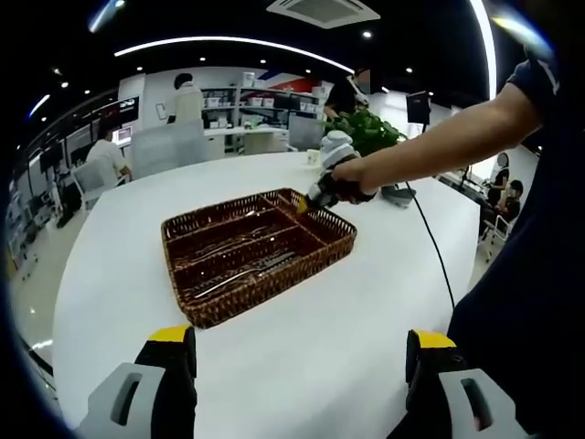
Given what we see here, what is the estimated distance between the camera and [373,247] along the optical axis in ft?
1.412

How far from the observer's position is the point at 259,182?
2.216ft

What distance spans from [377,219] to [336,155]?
0.938 feet

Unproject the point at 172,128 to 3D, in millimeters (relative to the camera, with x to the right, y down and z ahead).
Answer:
(-708, -577, 750)

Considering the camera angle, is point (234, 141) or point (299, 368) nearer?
point (299, 368)

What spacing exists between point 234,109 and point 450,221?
391.2cm

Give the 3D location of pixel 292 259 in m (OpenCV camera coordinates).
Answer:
(-0.019, 0.046, 0.361)

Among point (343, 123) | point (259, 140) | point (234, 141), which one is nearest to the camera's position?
point (343, 123)

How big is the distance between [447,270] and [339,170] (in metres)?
0.367

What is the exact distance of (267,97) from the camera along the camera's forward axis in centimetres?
311.8

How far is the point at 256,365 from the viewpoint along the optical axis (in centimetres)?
19.8

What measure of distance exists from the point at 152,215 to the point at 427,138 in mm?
663

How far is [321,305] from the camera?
290mm

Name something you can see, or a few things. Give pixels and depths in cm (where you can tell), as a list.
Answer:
- air vent (322, 10)
- round white table (302, 338): 23.8 cm

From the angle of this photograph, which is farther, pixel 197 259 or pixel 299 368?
pixel 197 259

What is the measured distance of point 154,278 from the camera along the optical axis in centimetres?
27.3

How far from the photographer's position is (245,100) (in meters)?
3.013

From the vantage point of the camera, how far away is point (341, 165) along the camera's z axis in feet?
1.082
